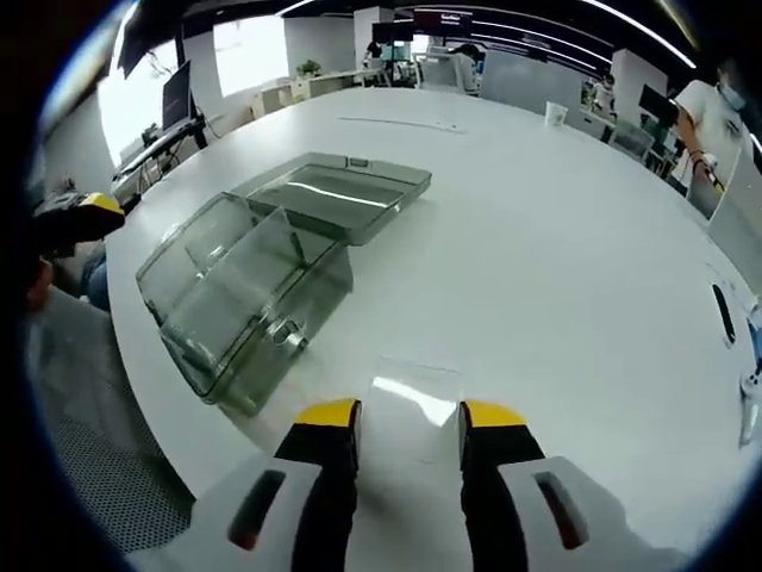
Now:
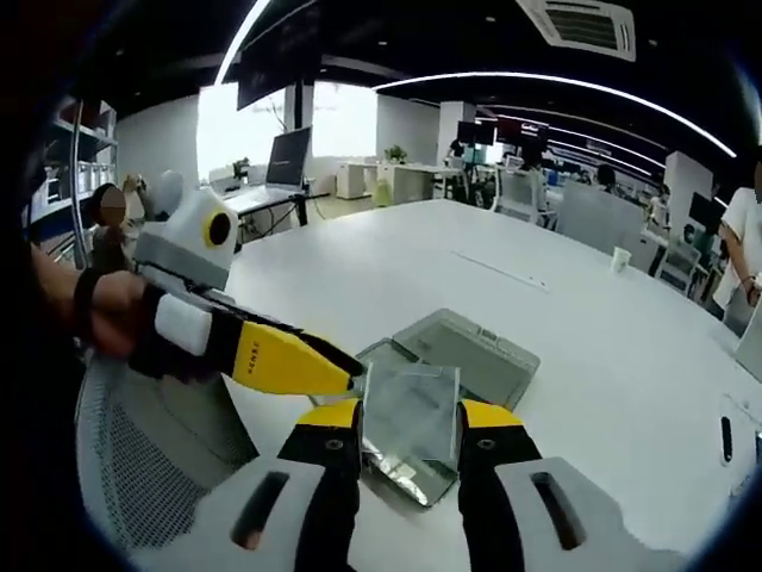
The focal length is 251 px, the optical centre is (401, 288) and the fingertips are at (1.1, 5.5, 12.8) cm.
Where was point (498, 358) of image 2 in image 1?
[370, 186]
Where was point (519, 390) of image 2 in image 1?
[395, 208]
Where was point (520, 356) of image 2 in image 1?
[400, 175]
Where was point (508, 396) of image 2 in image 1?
[374, 217]
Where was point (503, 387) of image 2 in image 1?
[368, 210]
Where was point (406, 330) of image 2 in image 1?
[253, 181]
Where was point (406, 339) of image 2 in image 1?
[253, 191]
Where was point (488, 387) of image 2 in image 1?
[347, 213]
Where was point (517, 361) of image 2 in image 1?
[395, 183]
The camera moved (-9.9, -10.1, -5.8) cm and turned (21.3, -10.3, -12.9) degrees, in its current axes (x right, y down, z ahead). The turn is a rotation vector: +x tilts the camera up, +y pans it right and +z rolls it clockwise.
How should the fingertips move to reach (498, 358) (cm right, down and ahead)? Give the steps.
Match in image 1: (370, 186)
Lens distortion: too large to triangulate
Depth ~ 29.6 cm
Right of the camera ~ 12.4 cm
Down from the camera ~ 8.9 cm
Offset = (right, down, depth) - fingertips = (12.4, 8.9, 29.6) - (1.1, 5.5, 12.8) = (11.3, 3.4, 16.8) cm
Between the fingers? no
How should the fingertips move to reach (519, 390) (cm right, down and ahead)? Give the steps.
Match in image 1: (395, 208)
Lens distortion: too large to triangulate
Depth ~ 24.3 cm
Right of the camera ~ 13.3 cm
Down from the camera ~ 11.5 cm
Offset = (right, down, depth) - fingertips = (13.3, 11.5, 24.3) - (1.1, 5.5, 12.8) = (12.2, 6.0, 11.5) cm
Between the fingers? no
